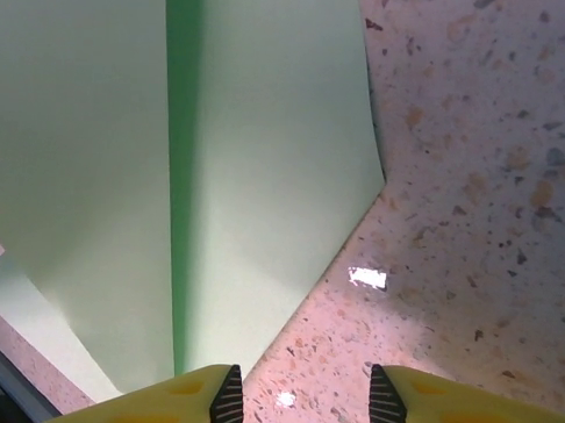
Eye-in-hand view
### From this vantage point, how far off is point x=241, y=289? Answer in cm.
13.5 centimeters

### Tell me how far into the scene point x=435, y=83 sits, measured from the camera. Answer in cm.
8.1 centimeters

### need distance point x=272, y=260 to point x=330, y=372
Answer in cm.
3.3 centimeters

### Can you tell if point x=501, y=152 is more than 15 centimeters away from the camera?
no

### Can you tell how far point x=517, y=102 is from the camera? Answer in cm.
7.3 centimeters

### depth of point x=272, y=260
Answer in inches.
4.8 inches

